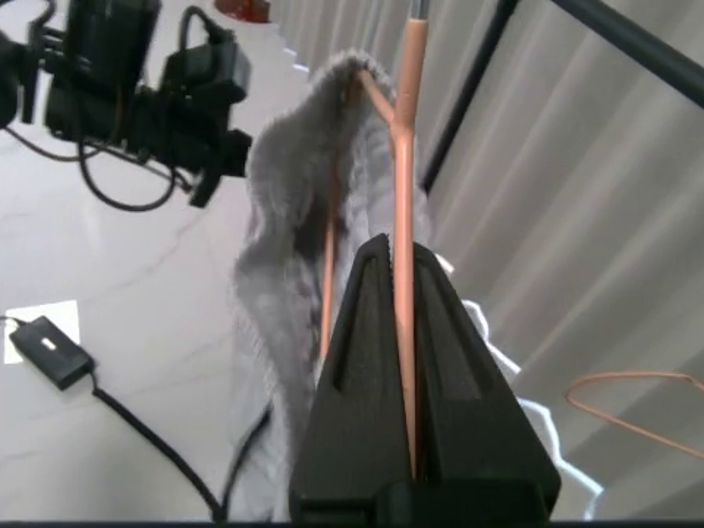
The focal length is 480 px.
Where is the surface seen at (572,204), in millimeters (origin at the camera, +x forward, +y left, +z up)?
(1209, -573, 154)

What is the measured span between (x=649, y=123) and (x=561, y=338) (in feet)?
1.917

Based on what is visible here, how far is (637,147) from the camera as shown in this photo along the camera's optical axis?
40.70 inches

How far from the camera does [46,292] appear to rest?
128.5 centimetres

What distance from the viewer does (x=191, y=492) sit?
41.89 inches

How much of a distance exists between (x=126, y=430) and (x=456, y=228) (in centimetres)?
116.4

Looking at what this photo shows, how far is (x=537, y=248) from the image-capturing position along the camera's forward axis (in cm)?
133.2

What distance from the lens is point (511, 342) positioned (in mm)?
1484

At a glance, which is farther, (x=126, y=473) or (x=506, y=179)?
(x=506, y=179)

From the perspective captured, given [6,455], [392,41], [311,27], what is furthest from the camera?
[311,27]

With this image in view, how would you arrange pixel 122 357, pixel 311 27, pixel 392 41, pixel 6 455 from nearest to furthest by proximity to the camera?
pixel 6 455 < pixel 122 357 < pixel 392 41 < pixel 311 27

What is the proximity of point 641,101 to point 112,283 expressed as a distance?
1.431 m

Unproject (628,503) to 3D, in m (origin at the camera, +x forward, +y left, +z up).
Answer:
(1.154, -0.692, -0.599)

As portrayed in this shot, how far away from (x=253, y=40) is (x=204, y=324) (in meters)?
1.803

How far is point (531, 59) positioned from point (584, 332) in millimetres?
736

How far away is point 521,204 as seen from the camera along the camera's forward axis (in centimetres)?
135.1

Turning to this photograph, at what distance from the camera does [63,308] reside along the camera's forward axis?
126.9 cm

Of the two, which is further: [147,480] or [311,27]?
[311,27]

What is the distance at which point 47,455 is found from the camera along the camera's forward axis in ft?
3.397

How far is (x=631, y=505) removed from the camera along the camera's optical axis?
1.144m

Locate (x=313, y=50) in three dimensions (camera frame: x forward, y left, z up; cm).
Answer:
(228.8, 18.7, 104.3)

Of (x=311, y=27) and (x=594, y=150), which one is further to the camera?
(x=311, y=27)

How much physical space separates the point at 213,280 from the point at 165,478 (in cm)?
59.3
